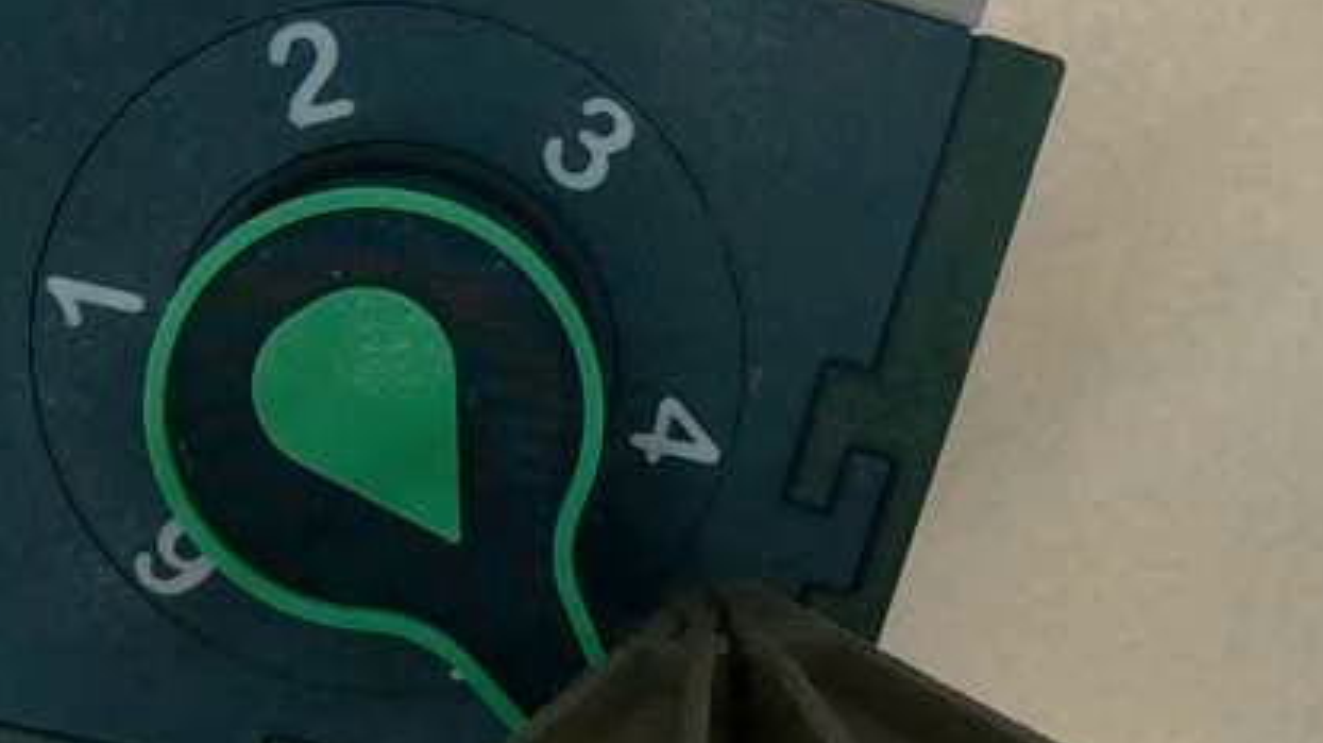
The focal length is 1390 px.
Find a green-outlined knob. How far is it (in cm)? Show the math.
Pixel: (374, 400)
Opposite edges: (167, 306), (586, 510)
Size in pixels = √((586 − 167)² + (510 − 306)²) = 466 px
Real size ≈ 4.2 cm
Depth = focal length × real size ÷ size in pixels = 1390 × 4.2 ÷ 466 = 12.5 cm
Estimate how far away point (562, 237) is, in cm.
14.3
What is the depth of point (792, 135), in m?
0.144
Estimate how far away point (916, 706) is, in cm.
10.3
